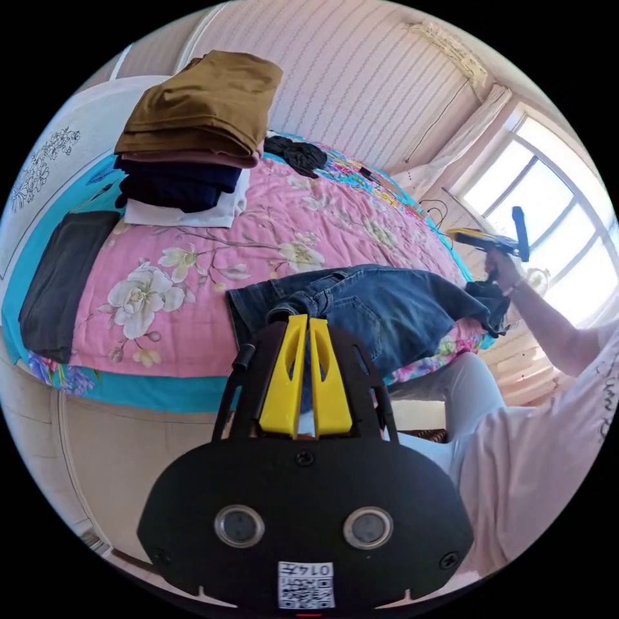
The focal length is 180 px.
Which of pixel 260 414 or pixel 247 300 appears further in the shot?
pixel 247 300

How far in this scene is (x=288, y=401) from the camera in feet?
0.225

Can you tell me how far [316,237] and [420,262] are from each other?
44.0 centimetres

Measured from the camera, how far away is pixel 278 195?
0.443m

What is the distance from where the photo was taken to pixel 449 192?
1366 millimetres

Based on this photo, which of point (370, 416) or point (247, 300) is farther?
point (247, 300)

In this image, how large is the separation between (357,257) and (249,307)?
0.318 meters

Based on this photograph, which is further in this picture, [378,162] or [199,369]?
[378,162]

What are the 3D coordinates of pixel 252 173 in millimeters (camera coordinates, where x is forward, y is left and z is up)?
(452, 188, 446)

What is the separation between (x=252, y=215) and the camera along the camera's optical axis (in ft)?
1.177

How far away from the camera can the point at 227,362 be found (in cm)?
23.1

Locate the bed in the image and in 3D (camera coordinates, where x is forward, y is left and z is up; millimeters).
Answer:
(214, 324), at (234, 137, -12)

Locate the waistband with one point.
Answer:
(282, 300)

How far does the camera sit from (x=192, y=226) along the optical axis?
28.0 cm

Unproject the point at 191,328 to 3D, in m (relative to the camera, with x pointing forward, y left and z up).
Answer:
(0.218, 0.166, -0.018)

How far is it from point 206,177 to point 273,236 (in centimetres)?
17.5

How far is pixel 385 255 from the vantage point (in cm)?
51.1

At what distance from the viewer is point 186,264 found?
24.5 cm

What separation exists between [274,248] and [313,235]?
0.399 ft
